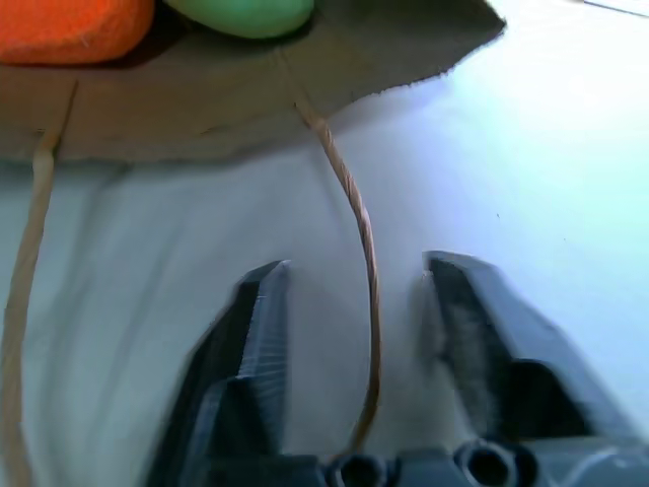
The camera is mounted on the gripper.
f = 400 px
depth of the spot at (515, 174) (mm)	130
depth of the spot at (328, 26) (mm)	144
depth of the spot at (391, 49) (mm)	134
